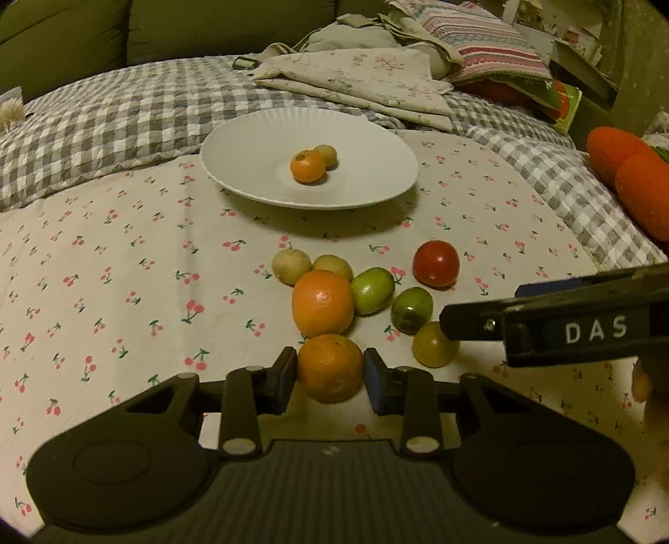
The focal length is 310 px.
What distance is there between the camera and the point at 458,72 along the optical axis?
0.482 meters

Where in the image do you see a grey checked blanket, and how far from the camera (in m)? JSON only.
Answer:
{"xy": [104, 112], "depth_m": 0.271}

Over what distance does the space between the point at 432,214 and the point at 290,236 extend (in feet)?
0.477

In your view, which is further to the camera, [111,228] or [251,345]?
[111,228]

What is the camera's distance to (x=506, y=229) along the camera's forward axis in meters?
0.292

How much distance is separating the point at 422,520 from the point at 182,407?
0.065 meters

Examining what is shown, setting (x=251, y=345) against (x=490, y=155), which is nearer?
(x=251, y=345)

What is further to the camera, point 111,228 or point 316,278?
point 111,228

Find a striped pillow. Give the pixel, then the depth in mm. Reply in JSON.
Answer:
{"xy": [480, 37], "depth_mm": 449}

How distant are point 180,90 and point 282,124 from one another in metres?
0.162

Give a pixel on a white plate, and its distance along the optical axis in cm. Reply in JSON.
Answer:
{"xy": [250, 138], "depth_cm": 30.5}

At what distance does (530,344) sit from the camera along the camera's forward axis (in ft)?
0.288

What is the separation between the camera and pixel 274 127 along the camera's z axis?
1.073ft

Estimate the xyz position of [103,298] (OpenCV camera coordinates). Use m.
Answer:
(-0.169, 0.012, 0.187)

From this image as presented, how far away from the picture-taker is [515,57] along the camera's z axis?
0.444 m

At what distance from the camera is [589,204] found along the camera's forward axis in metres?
0.282

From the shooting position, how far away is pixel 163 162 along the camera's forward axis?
0.986ft

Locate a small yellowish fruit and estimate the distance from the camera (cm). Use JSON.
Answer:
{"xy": [325, 154], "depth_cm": 30.4}

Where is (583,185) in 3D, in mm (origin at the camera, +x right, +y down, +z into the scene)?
(340, -129, 300)

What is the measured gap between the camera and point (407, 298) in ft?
0.640

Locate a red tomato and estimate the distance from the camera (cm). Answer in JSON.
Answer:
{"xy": [436, 263], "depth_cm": 21.9}

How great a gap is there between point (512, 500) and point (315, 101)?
17.10 inches
